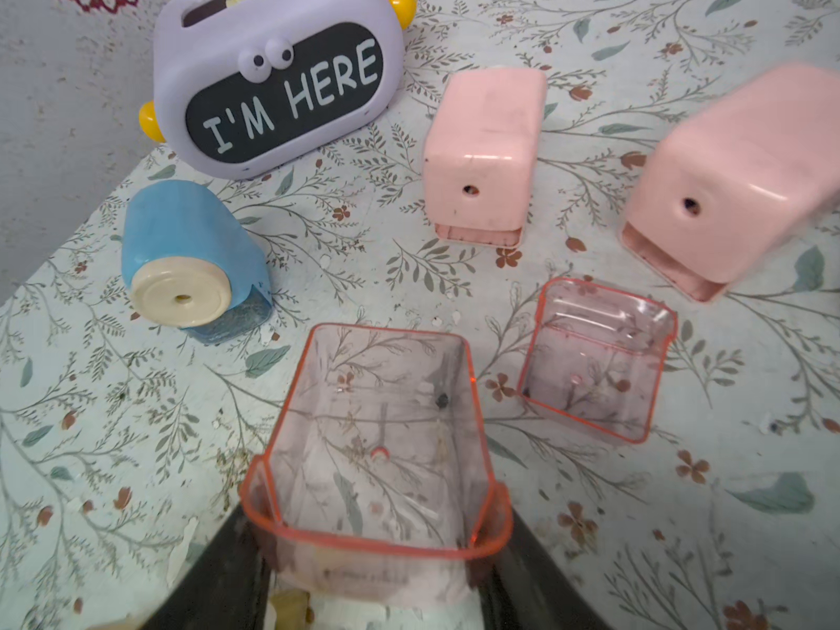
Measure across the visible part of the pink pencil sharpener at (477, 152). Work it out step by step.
Real span: about 5.1 cm
Edge pixels: (425, 144), (535, 161)
Apparent span = sqrt((535 - 425)^2 + (161 - 144)^2) = 111 px
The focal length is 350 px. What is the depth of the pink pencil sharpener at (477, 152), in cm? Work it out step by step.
Distance = focal length * real span / apparent span = 350 * 5.1 / 111 = 16.1 cm
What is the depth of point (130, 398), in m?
0.246
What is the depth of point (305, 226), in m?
0.280
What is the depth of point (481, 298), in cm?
21.5
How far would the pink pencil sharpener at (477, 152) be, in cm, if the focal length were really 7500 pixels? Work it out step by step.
Distance = focal length * real span / apparent span = 7500 * 5.1 / 111 = 344.6 cm
